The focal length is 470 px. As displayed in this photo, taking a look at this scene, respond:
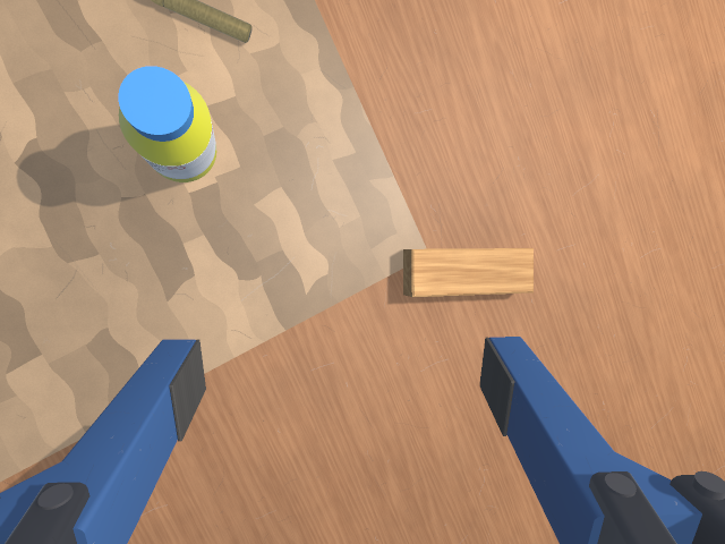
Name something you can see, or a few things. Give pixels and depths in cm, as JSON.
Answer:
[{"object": "bottle", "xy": [167, 124], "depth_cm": 20.8}, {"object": "block", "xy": [467, 271], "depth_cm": 33.6}]

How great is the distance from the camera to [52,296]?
287mm

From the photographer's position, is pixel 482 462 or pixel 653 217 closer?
pixel 482 462

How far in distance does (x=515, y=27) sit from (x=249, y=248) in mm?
267

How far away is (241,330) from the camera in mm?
317

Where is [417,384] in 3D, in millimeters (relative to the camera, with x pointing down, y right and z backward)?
(86, 42, -355)

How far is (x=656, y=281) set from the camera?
40.9 cm

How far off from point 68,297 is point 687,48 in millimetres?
526

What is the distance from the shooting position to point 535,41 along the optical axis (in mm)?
369

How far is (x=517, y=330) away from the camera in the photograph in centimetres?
37.5

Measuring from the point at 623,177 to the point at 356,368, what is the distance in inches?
10.94

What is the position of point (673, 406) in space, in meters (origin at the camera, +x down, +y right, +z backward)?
(0.121, 0.280, -0.420)

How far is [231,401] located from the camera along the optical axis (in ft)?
1.05

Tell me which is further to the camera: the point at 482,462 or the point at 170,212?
the point at 482,462

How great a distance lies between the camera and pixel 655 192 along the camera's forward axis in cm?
40.5

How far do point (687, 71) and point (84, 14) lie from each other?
47.2 cm

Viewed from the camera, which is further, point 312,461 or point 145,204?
point 312,461

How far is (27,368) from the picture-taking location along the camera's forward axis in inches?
11.23
